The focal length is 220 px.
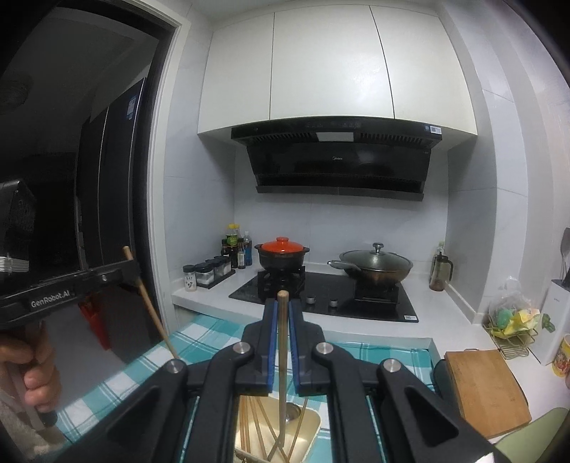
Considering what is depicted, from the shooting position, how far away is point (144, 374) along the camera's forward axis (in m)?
0.441

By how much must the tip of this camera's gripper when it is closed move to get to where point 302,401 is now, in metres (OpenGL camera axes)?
(0.048, -0.327, -0.290)

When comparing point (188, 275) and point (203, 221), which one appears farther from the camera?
point (203, 221)

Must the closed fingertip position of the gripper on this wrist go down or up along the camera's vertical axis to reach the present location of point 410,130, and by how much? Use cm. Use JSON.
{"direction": "up", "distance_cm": 46.7}

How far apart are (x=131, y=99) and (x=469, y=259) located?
1.715 meters

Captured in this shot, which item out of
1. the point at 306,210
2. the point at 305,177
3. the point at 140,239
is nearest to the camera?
the point at 140,239

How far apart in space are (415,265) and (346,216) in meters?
0.483

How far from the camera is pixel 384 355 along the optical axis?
0.559 m

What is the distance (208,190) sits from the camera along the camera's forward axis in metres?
1.054

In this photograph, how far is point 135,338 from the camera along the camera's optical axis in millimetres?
984

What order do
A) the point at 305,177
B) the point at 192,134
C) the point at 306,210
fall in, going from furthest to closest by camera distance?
the point at 306,210 > the point at 305,177 > the point at 192,134

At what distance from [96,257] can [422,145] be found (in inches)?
73.97

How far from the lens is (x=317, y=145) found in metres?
0.898

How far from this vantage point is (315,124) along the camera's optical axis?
73.7cm

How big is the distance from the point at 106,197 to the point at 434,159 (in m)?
1.772

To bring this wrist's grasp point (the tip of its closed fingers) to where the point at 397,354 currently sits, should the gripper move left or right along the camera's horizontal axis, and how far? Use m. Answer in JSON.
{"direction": "right", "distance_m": 0.358}

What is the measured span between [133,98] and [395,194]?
1428 millimetres

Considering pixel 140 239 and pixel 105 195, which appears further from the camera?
pixel 105 195

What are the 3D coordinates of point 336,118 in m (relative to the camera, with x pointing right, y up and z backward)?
(0.207, 0.484, -0.705)

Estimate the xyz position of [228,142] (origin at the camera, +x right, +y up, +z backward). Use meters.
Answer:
(-0.307, 0.597, -1.133)

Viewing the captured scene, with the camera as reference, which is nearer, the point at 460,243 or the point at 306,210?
the point at 460,243

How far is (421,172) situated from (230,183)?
3.406 feet

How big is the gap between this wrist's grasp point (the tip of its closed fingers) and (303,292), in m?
0.816

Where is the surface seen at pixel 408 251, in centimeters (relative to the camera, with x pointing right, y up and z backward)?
(68.2, -2.9, -104.1)

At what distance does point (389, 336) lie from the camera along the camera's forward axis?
0.583 metres

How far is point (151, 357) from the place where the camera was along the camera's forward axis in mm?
522

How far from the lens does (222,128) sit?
0.856 m
